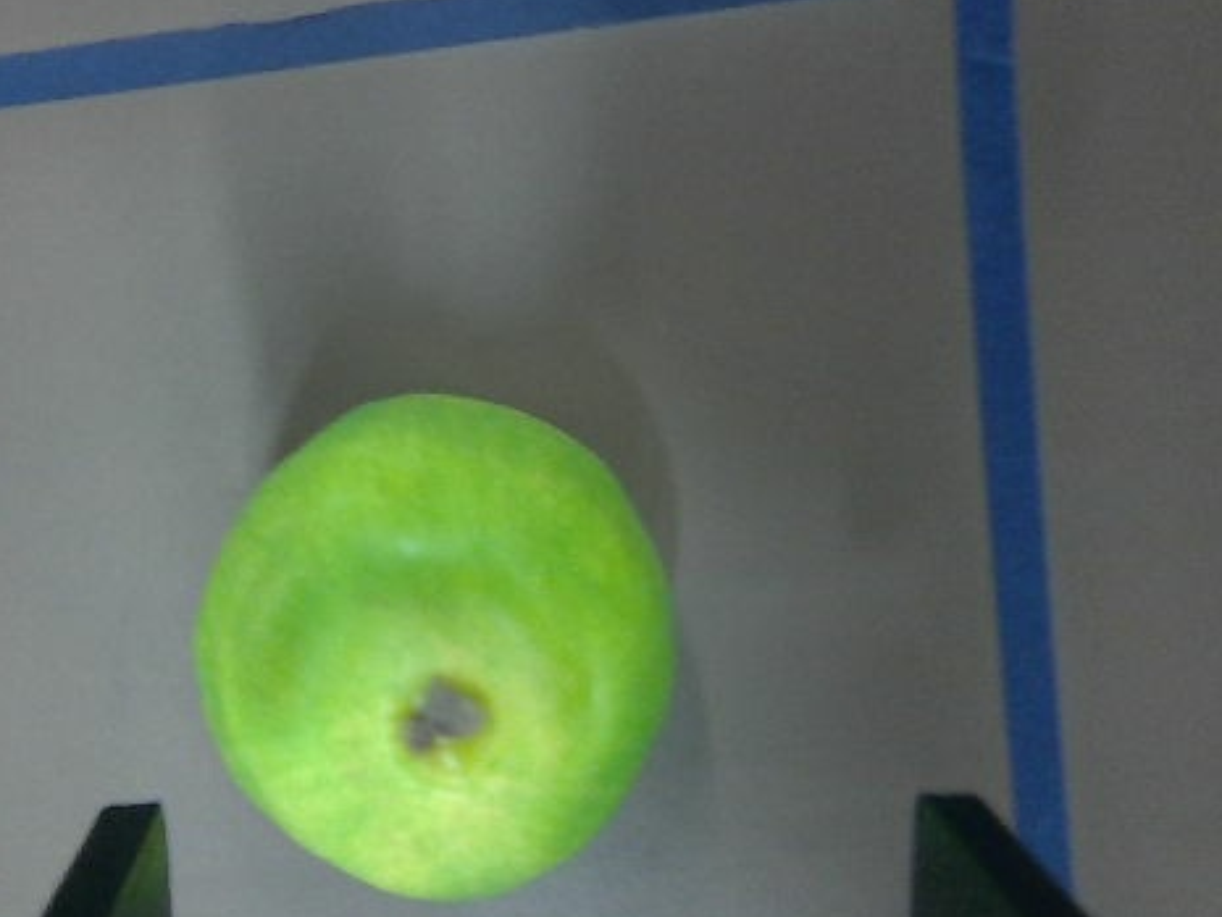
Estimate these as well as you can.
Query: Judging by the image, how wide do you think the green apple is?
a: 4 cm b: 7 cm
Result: b: 7 cm
